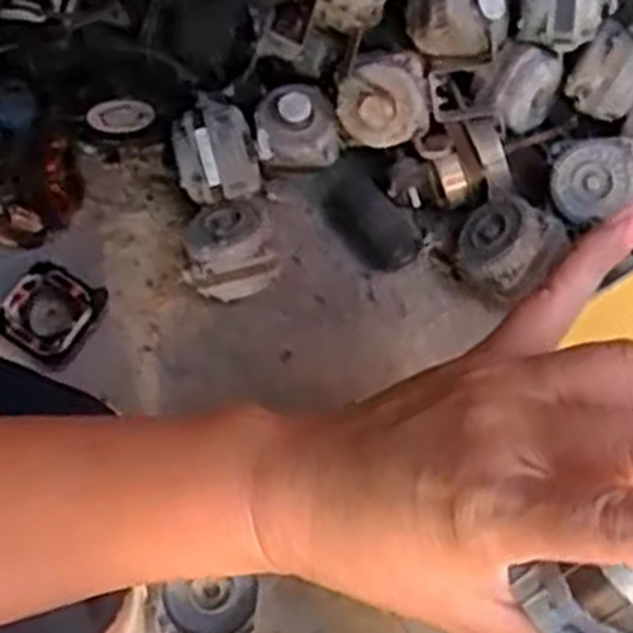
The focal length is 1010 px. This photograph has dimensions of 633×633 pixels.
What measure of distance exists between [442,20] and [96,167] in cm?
37.2

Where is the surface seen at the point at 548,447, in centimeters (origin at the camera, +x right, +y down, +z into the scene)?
(6.3, 3.6, 27.1)

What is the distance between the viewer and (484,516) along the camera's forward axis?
0.266m

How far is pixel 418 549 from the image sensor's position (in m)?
0.289

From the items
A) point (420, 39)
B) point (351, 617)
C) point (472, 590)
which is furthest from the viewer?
point (420, 39)

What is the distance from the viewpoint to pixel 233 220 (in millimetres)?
918

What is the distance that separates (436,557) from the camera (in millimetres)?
288

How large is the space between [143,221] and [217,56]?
0.575 feet

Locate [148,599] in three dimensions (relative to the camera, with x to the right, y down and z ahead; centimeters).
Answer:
(-14.1, 23.8, 85.0)

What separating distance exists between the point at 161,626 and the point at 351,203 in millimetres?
424

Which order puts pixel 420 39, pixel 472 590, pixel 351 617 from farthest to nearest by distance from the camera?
pixel 420 39 → pixel 351 617 → pixel 472 590

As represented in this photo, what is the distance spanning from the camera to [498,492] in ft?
0.867

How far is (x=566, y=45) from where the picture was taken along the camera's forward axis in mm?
911

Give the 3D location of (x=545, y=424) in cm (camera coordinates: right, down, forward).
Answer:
(6.3, 3.0, 27.5)

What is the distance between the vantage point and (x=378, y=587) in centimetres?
30.4

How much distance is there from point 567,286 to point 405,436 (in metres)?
0.070

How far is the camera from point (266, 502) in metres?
0.307

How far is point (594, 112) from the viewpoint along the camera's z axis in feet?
3.054

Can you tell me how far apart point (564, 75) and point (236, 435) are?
72.5cm

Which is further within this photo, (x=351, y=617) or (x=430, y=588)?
(x=351, y=617)

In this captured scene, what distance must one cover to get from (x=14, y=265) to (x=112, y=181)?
126 mm

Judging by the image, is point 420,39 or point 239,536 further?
point 420,39
